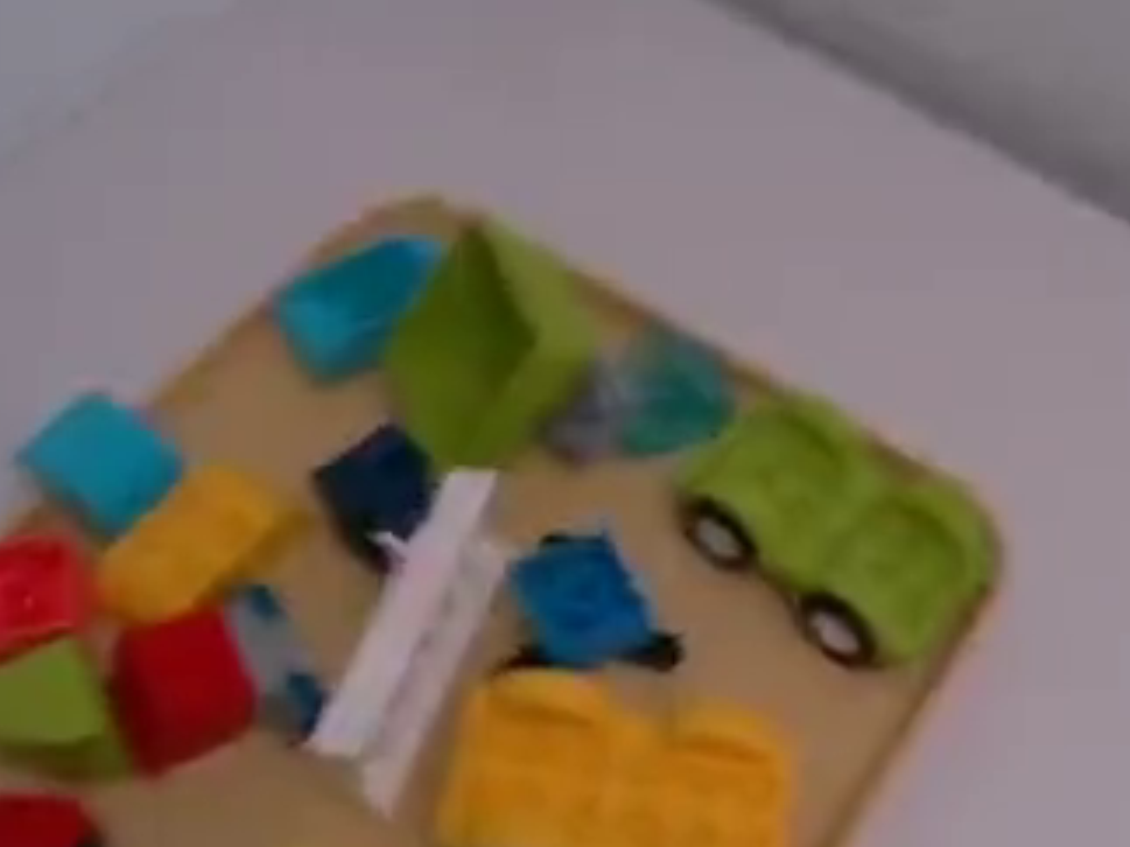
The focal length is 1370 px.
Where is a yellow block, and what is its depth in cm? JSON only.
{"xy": [197, 540], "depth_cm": 41.2}
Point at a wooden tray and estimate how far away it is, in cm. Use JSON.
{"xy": [271, 813], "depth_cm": 39.0}
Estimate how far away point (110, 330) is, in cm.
47.9
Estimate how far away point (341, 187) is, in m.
0.525
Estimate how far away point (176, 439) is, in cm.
45.3
